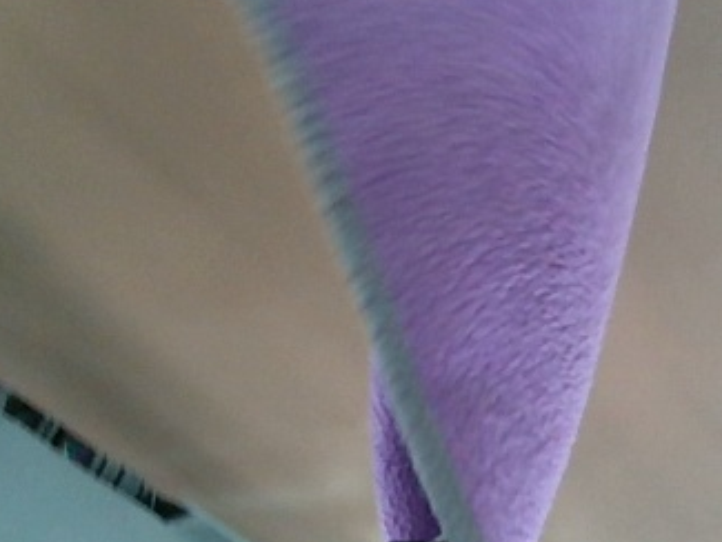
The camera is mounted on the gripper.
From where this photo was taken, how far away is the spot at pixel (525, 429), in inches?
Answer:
6.3 inches
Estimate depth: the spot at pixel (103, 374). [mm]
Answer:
787 millimeters
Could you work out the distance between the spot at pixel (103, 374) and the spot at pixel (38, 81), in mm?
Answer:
321 millimeters
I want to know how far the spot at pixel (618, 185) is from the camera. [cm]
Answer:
21.0 centimeters
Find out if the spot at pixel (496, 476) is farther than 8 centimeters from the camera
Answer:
yep
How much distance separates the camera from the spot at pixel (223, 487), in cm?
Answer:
89.9 centimeters
